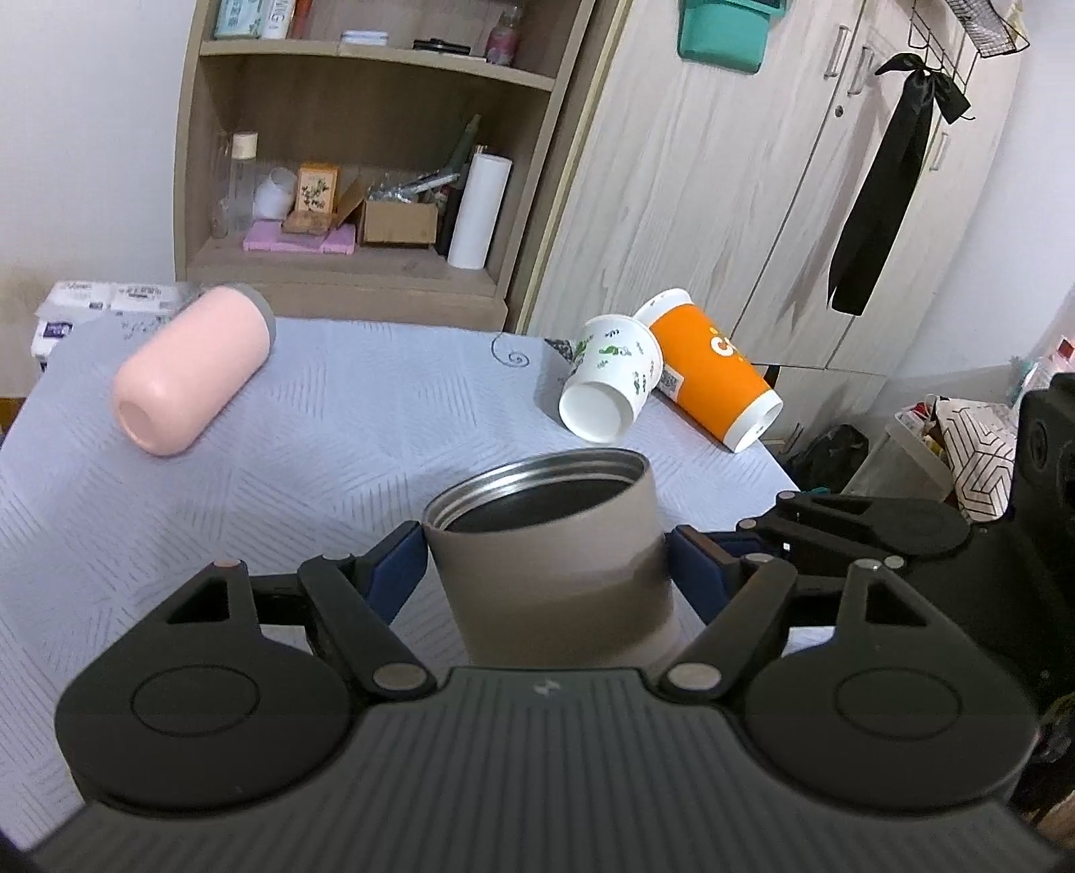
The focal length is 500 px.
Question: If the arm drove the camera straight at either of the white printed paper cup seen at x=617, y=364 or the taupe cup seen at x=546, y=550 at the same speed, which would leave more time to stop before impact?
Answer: the white printed paper cup

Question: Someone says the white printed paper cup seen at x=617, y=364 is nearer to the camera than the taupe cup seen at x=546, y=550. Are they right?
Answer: no

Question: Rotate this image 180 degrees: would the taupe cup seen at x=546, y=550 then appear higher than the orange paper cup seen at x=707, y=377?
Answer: yes

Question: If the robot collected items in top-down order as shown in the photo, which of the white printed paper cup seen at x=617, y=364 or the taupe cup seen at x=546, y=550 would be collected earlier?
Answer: the white printed paper cup

